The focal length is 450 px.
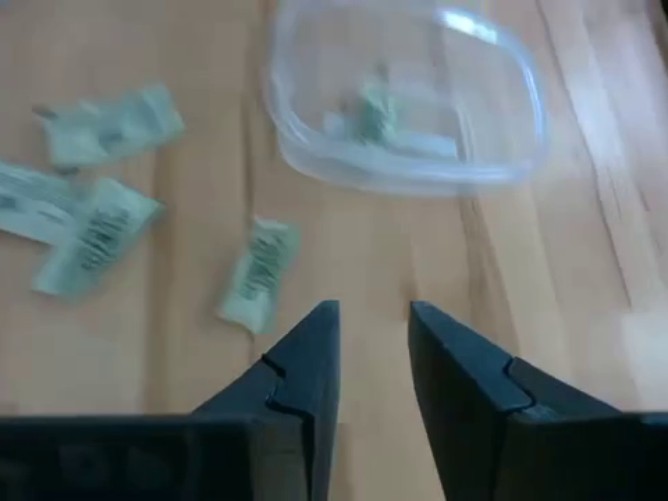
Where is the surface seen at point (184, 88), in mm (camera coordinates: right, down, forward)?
(-77, -83, 234)

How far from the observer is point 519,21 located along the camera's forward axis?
32.6cm

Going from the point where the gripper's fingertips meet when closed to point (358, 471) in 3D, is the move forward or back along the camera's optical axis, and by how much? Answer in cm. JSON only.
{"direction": "forward", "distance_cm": 9.1}

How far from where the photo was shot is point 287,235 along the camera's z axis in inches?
8.79

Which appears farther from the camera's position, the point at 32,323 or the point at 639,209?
the point at 639,209

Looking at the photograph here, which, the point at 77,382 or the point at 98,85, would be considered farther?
the point at 98,85

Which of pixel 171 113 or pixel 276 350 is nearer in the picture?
pixel 276 350

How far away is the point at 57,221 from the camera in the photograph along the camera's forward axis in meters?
0.193

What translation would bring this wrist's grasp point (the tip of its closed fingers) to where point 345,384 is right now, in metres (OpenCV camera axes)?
(-0.007, 0.044, 0.101)

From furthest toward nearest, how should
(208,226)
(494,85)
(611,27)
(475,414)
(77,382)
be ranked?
1. (611,27)
2. (494,85)
3. (208,226)
4. (77,382)
5. (475,414)

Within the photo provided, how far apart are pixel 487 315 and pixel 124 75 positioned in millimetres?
223

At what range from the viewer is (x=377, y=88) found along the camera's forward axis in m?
0.269

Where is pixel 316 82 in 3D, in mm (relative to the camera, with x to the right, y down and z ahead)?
(-10, -95, 258)

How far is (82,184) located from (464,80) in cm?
22.9

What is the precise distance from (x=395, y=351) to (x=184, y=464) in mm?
193

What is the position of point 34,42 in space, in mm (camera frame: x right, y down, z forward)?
(-144, -100, 219)

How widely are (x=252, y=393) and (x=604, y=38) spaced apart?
406 millimetres

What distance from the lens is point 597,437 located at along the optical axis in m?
0.044

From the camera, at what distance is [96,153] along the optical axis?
0.208m

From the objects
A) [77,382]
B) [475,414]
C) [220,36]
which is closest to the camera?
[475,414]

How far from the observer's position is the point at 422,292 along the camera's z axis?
236 mm

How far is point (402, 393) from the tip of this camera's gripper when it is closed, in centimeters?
12.0

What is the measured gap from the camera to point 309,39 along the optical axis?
0.266m

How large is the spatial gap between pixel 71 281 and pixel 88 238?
0.019 m

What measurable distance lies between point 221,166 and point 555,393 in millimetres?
193

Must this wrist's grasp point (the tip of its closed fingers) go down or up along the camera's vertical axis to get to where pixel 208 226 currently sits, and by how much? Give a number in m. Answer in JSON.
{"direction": "up", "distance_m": 0.029}

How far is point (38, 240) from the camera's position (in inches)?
7.49
